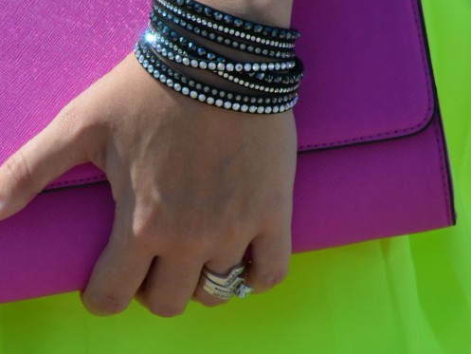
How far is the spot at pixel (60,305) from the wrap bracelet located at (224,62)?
153 millimeters
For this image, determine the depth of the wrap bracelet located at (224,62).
756 millimeters
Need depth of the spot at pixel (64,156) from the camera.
778 millimeters
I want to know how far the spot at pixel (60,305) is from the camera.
840 millimeters
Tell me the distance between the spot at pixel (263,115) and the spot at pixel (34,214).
112 millimeters
